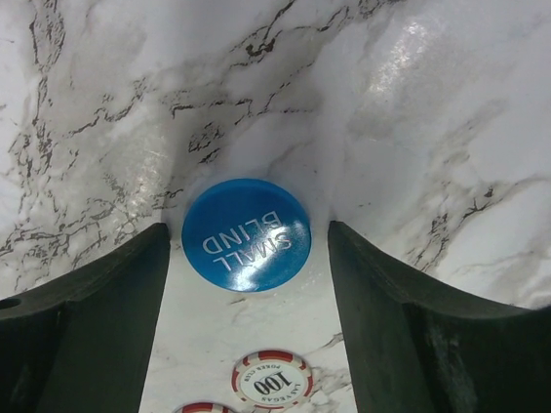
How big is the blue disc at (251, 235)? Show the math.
Physical size ≈ 4.9 cm
Edge pixels: (182, 235), (310, 235)
Size in the image = 310 - 182 = 128 px
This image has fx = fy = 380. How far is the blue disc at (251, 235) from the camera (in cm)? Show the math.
Distance from the camera = focal length · physical size / size in the image = 380 · 4.9 / 128 = 14.5 cm
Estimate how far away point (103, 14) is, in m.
0.119
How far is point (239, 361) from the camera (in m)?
0.185
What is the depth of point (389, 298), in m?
0.078
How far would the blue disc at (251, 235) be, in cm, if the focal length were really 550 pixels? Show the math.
Distance from the camera = focal length · physical size / size in the image = 550 · 4.9 / 128 = 21.1 cm
